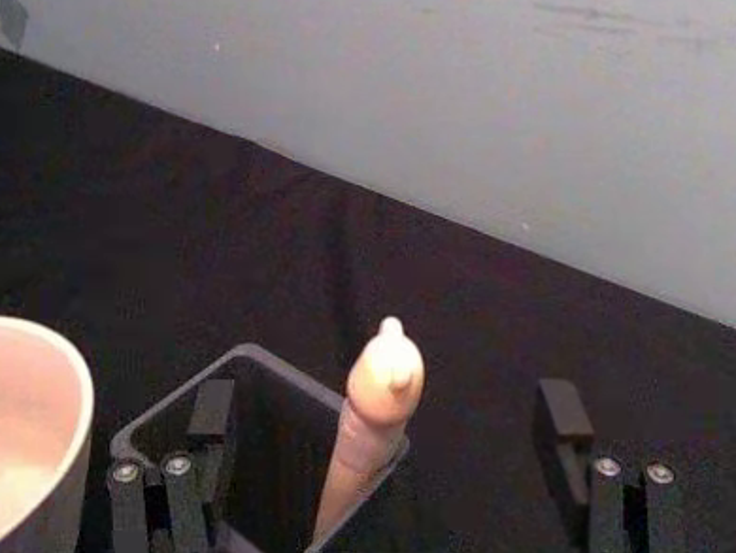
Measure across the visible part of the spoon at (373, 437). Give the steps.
Real size ≈ 1.4 cm
Edge pixels: (341, 422), (395, 448)
Size in the image = √((395 − 341)² + (448 − 422)²) = 60 px
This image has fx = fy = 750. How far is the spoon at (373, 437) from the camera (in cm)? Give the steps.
Distance = focal length × real size / size in the image = 750 × 1.4 / 60 = 17.5 cm
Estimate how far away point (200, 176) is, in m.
0.570
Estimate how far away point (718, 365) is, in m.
0.387
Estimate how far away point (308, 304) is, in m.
0.434
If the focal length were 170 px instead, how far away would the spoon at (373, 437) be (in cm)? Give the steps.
Distance = focal length × real size / size in the image = 170 × 1.4 / 60 = 4.0 cm
